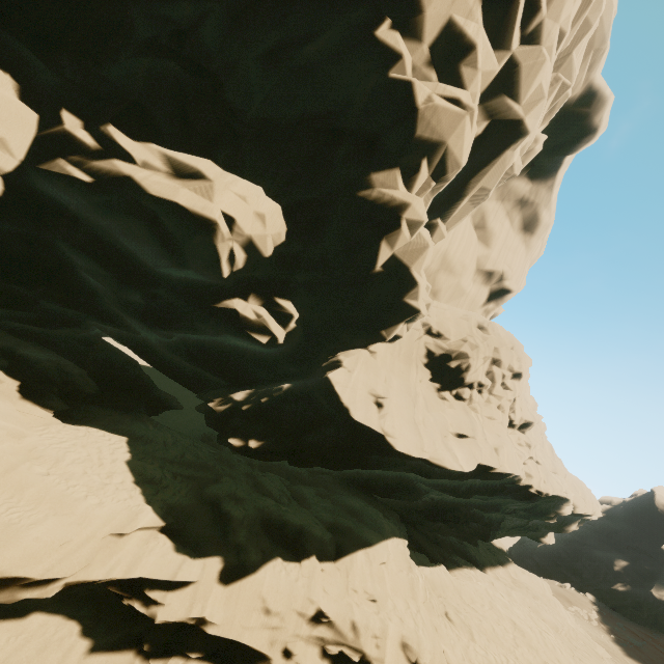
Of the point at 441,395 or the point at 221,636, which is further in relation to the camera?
the point at 441,395

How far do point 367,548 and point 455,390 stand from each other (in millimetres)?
8302

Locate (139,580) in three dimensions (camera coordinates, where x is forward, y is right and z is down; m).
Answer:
(9.40, -5.45, 7.03)

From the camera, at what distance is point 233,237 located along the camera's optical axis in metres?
11.0

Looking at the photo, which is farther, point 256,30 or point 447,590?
point 447,590

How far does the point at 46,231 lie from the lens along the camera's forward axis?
11.6 meters

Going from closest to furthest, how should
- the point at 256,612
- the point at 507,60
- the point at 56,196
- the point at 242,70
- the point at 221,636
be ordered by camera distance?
the point at 221,636 < the point at 256,612 < the point at 56,196 < the point at 242,70 < the point at 507,60

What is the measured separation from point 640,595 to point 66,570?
65.5 meters

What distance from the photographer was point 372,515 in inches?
669

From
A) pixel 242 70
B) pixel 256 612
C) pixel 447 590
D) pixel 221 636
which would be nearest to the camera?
pixel 221 636

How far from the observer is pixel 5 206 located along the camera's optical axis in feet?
32.9

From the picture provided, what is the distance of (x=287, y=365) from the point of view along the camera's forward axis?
1794 centimetres

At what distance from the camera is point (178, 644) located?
31.4 feet

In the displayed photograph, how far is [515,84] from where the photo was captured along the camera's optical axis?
14.1m

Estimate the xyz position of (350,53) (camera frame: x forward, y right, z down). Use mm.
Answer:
(11719, 641, -9833)

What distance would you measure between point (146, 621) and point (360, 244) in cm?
1411

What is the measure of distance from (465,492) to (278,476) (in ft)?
33.4

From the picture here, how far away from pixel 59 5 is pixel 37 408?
14230 millimetres

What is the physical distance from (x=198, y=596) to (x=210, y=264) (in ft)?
33.8

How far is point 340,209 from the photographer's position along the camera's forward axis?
43.9 ft

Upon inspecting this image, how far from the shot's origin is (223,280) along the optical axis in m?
12.7

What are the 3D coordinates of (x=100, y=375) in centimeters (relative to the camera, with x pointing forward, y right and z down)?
(1669, -1166, 216)
